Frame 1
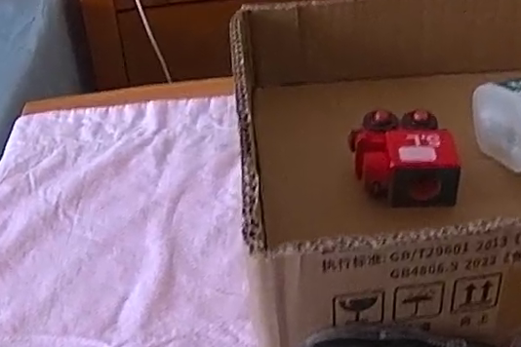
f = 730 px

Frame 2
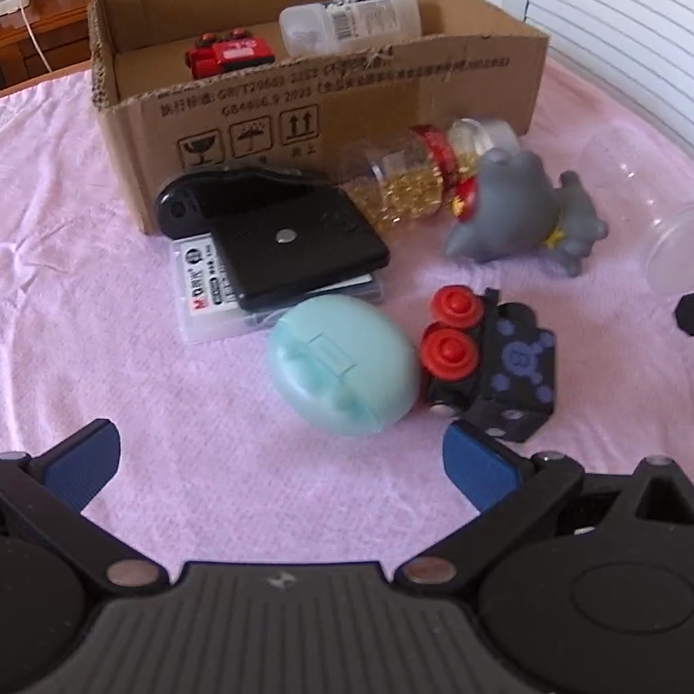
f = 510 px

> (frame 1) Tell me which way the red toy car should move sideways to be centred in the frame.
left
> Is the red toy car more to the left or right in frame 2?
left
